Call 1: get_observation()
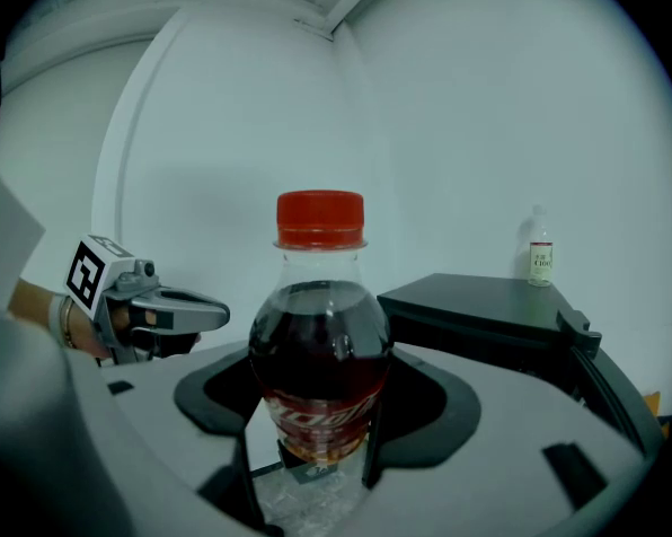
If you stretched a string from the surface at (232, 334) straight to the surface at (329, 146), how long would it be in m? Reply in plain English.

Straight-line distance, the surface at (232, 334) to the surface at (329, 146): 0.86 m.

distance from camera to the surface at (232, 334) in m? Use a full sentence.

The distance from the camera to the surface at (232, 334) is 0.49 m.

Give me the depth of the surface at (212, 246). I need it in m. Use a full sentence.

Seen from the camera, the surface at (212, 246) lies at a depth of 0.45 m.

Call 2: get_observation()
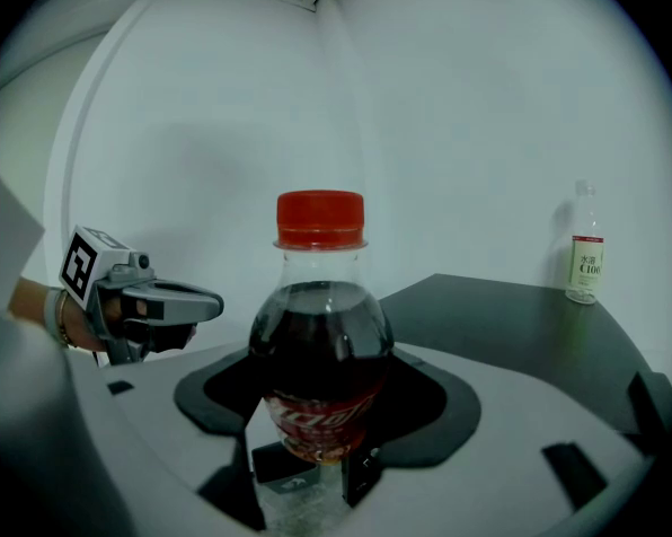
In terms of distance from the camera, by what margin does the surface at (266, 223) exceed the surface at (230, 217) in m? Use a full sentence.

Depth-wise, the surface at (266, 223) exceeds the surface at (230, 217) by 0.06 m.

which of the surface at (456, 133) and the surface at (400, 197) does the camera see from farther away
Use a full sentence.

Depth comparison of the surface at (456, 133) and the surface at (400, 197): the farther is the surface at (400, 197).

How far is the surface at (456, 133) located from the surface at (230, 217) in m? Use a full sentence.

From the surface at (456, 133) to the surface at (230, 217) it is 0.64 m.

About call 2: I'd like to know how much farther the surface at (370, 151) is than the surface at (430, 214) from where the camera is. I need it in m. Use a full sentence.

Along the depth axis, the surface at (370, 151) lies beyond the surface at (430, 214) by 0.08 m.

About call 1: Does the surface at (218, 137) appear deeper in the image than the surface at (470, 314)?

yes

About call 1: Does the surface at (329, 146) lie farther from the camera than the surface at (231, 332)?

yes

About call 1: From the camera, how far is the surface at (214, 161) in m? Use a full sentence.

The surface at (214, 161) sits 0.42 m from the camera.

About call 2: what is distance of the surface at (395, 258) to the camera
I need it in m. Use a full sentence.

The depth of the surface at (395, 258) is 0.56 m.

